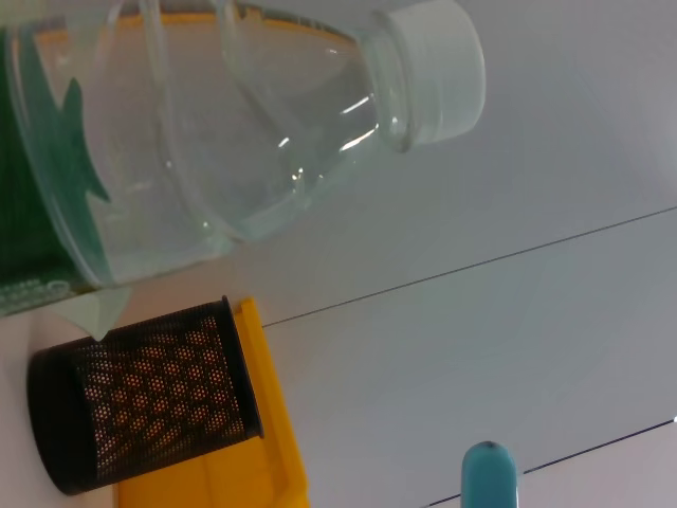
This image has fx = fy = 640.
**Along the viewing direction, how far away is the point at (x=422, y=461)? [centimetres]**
77.8 cm from the camera.

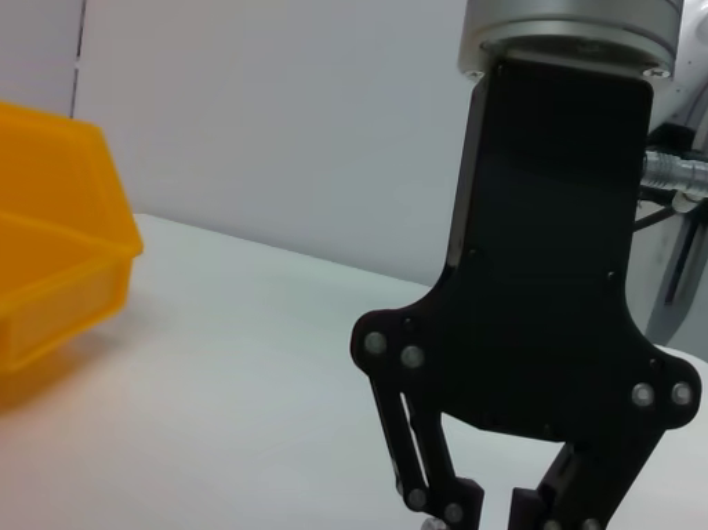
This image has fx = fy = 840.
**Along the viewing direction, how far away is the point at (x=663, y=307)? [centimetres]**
194.5 cm from the camera.

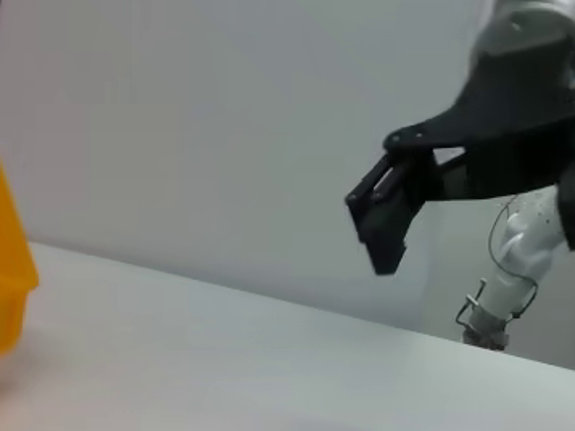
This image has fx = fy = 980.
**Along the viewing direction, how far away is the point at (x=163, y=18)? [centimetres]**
80.5 cm from the camera.

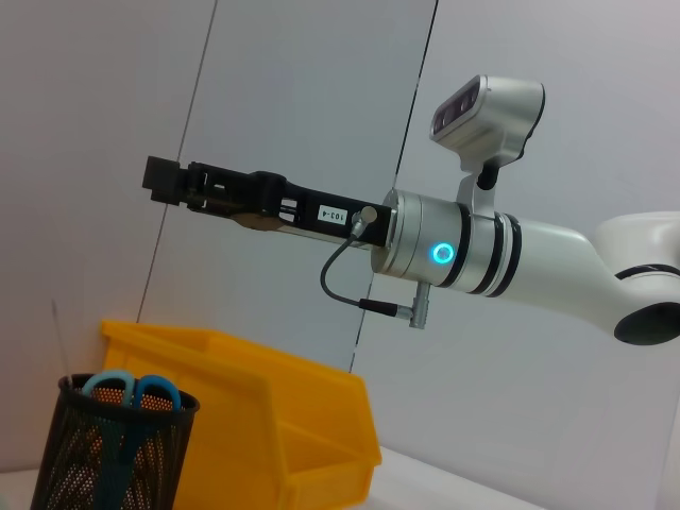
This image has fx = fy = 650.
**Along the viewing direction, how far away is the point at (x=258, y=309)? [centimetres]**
72.1 cm from the camera.

